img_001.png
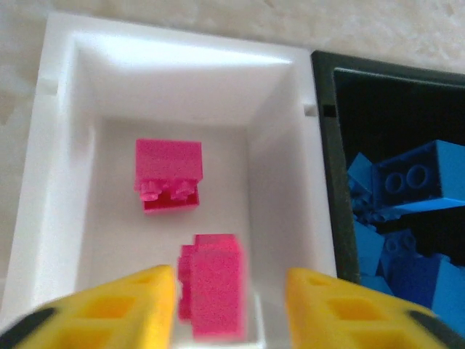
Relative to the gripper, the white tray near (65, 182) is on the left.
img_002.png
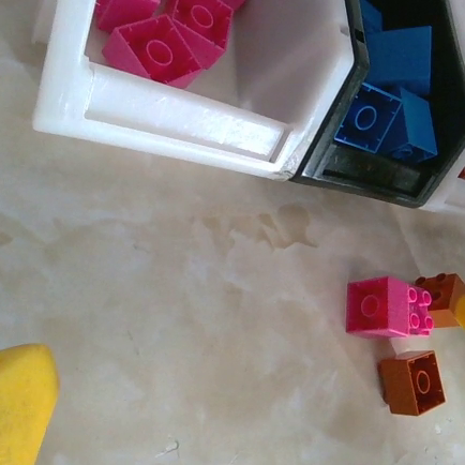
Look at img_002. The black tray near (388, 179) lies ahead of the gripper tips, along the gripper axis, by 17.6 cm.
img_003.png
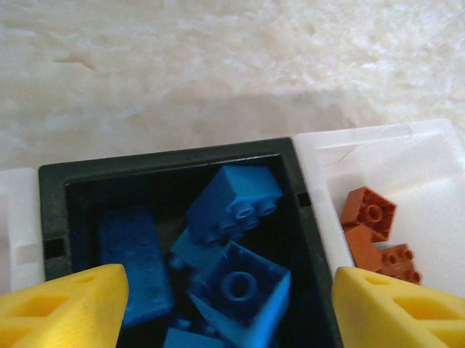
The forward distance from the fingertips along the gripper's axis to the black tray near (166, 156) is 5.3 cm.
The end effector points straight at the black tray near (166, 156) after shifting 2.9 cm to the left and 2.2 cm up.
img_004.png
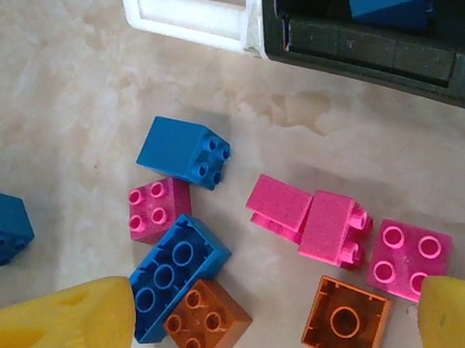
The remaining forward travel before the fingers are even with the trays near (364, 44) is 15.1 cm.
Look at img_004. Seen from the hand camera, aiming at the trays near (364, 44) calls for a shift up.
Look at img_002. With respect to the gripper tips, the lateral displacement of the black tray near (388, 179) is 7.6 cm to the right.
